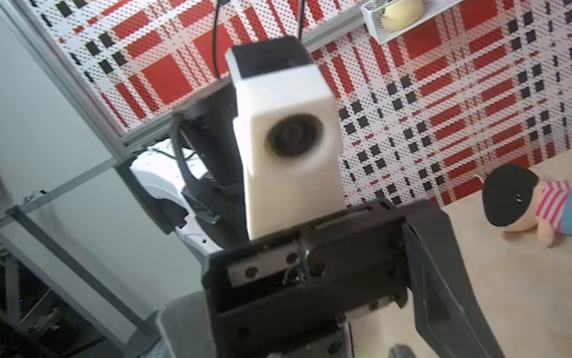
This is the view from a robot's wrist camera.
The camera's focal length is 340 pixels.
whether the surface at <194, 56> is farther from the viewer than the surface at <200, 302>
Write 1 for yes and 0 for no. -> 1
From where this photo was taken, how far away is the surface at <278, 220> (metres)? -> 0.163 meters
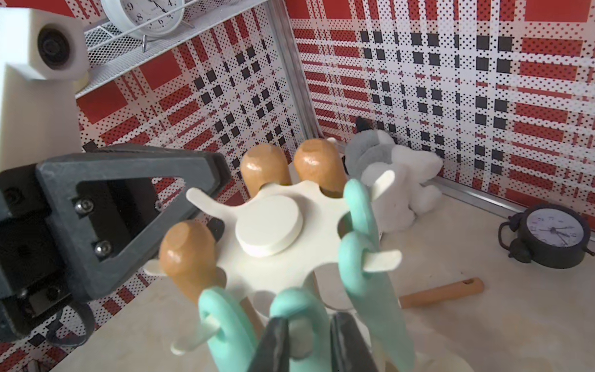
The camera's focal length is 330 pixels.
whether the star crown near <269, 224> is farther from the viewer than the black clock near <551, 228>
Write 1 for yes and 0 for no. -> 0
From where this photo was taken, how far away is the surface at <577, 86> (metres)? -> 0.425 meters
